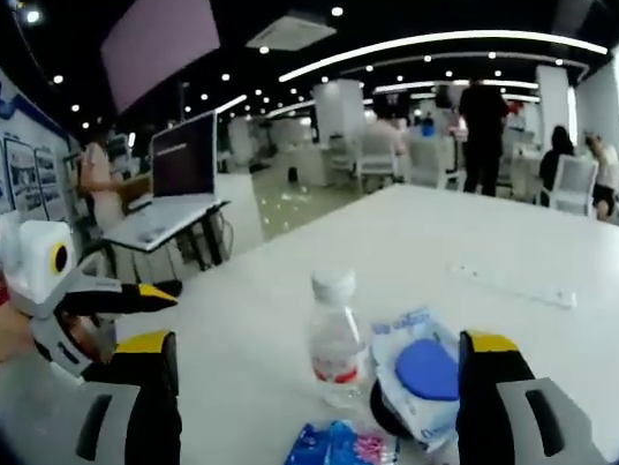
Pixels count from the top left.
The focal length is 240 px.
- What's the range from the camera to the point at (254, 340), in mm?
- 340 mm
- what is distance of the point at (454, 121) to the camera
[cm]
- 248.3 cm
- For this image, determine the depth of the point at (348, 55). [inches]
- 141.4 in
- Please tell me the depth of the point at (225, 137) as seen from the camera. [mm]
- 4706 mm
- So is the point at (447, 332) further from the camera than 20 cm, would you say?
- yep
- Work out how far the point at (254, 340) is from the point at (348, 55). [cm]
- 476.6 cm
